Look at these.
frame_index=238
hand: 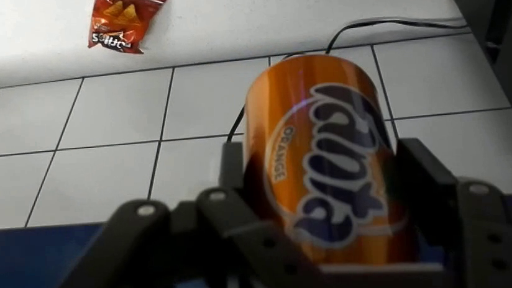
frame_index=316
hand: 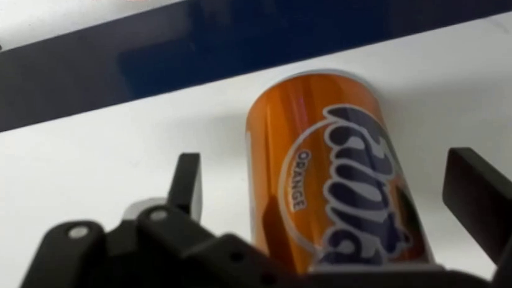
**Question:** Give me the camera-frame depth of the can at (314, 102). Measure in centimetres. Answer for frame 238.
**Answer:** 15.2

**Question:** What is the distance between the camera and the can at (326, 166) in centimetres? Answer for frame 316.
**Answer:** 14.5

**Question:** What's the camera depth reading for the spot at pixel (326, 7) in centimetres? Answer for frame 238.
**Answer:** 82.3

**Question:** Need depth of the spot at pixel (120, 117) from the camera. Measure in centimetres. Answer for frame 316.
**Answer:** 18.7

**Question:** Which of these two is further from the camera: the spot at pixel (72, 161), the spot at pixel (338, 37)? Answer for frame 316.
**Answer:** spot at pixel (72, 161)

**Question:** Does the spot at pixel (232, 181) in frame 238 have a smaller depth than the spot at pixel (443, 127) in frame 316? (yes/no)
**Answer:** Yes.

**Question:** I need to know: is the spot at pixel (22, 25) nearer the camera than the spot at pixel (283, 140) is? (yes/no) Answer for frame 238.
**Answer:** No.

